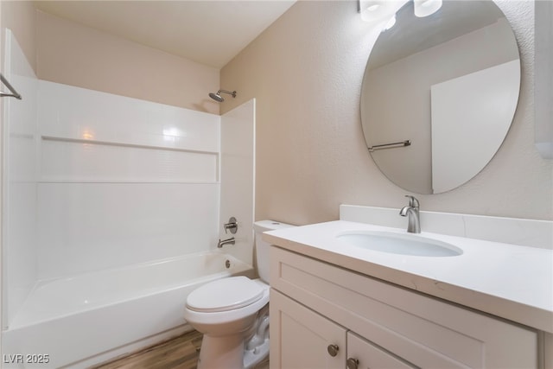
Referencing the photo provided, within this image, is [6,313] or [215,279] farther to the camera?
[215,279]

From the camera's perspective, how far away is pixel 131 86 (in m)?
2.04

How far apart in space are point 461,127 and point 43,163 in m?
2.59

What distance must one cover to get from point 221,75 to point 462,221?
251 centimetres

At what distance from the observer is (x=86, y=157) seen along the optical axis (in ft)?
5.98

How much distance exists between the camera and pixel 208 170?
2.42 meters

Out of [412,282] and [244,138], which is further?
[244,138]

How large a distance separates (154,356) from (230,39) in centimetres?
246

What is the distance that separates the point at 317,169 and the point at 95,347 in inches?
66.6

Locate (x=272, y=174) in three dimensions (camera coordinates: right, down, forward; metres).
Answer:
(-0.03, -0.08, 1.74)

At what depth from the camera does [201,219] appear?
2.35 metres

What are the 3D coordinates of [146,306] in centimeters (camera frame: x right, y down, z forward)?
(-85, 80, 146)

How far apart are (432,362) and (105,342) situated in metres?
1.72

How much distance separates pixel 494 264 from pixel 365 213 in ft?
1.88

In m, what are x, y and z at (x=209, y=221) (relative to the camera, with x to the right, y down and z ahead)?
(-0.72, 0.40, 2.40)

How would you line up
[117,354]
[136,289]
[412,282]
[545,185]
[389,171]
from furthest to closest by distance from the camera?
1. [136,289]
2. [117,354]
3. [389,171]
4. [545,185]
5. [412,282]

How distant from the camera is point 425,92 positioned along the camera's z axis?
3.12ft

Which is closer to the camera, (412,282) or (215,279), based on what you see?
(412,282)

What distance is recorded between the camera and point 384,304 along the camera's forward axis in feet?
1.74

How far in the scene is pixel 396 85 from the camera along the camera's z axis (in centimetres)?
105

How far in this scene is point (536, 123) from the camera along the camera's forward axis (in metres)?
0.62

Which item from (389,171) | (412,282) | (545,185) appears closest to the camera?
(412,282)

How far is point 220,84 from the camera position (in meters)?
2.51
